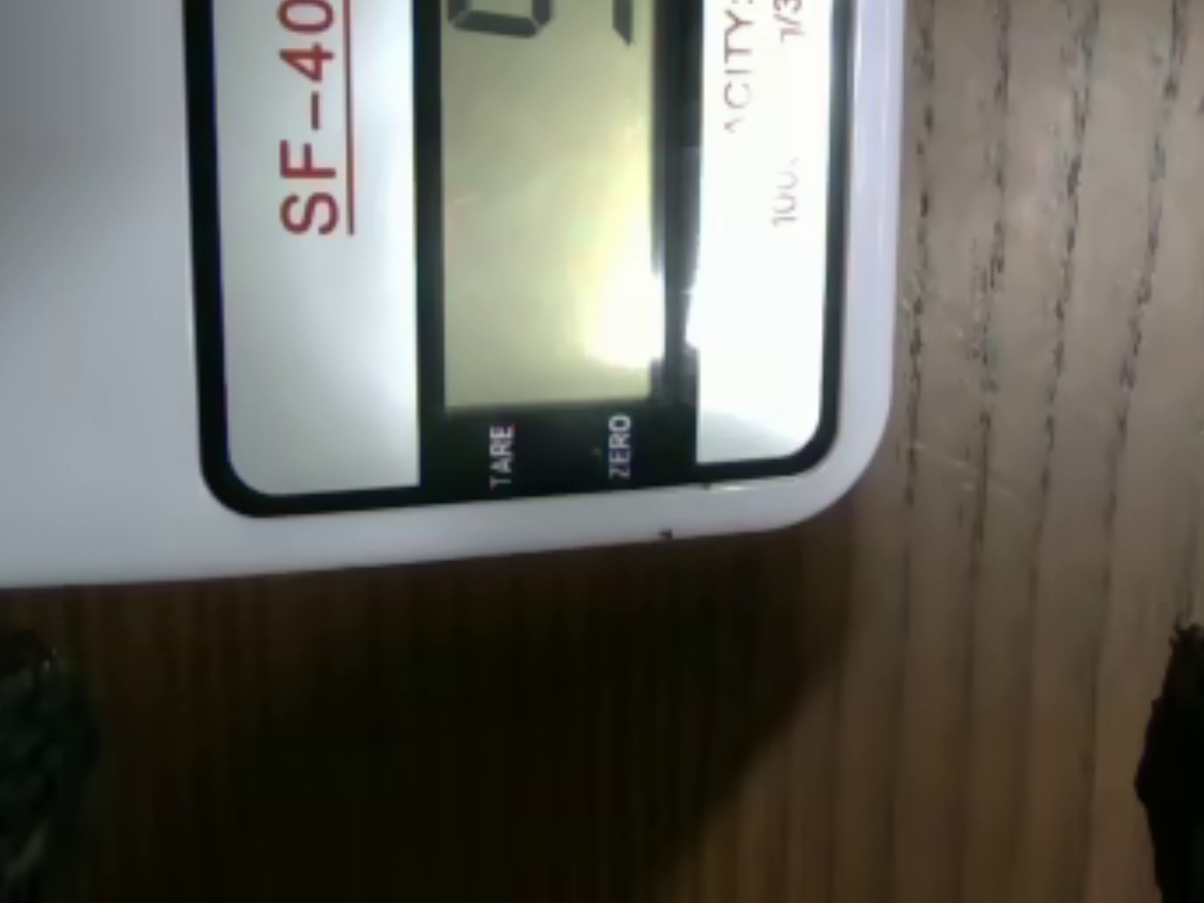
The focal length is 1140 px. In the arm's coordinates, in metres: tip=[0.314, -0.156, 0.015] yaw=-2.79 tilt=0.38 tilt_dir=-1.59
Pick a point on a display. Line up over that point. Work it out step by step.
Display: pixel (551, 96)
Spot straight below the gripper: (584, 598)
Gap right in the picture ~ -0.005 m
Gap up in the picture ~ 0.052 m
Picture right, in the arm's axes = (cos(yaw), sin(yaw)) = (cos(-2.79), sin(-2.79)) = (-0.939, -0.344)
Picture up, in the arm's axes = (-sin(yaw), cos(yaw)) = (0.344, -0.939)
Move = gap right * picture right + gap up * picture up = -0.005 * (-0.939, -0.344) + 0.052 * (0.344, -0.939) = (0.023, -0.047) m
Goal = tip + move = (0.314, -0.156) + (0.023, -0.047) = (0.337, -0.203) m
Distance to move = sqrt(0.023**2 + (-0.047)**2) = 0.052 m
Lined up already (within 0.02 m)? 0.052 >= 0.02, so no
